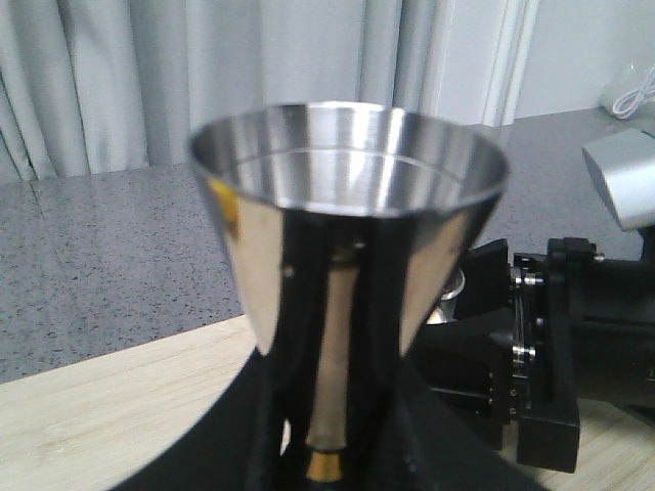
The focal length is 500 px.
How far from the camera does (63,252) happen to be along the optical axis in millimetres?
386

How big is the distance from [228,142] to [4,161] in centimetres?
49.6

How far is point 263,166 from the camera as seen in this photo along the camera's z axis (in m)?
0.097

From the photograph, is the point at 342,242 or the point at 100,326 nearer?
the point at 342,242

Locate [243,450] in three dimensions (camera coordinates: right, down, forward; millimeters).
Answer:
(-11, 29, 65)

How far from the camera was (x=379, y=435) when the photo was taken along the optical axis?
0.244 ft

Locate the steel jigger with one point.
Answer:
[347,205]

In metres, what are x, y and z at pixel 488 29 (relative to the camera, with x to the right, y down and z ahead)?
(0.245, -0.298, 0.775)

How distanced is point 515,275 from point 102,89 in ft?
1.469

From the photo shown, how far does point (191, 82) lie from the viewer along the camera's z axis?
0.558 m

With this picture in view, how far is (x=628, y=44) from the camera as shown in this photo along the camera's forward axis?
0.988 m

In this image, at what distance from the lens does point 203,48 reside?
21.40 inches

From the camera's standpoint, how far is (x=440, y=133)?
0.105 metres

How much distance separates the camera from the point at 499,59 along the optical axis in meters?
0.807

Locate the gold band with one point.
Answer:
(324, 465)

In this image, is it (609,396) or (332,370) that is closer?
(332,370)

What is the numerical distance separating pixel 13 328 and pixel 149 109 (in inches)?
12.39

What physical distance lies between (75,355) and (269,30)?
1.485 feet

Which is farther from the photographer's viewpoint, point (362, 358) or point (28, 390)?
point (28, 390)
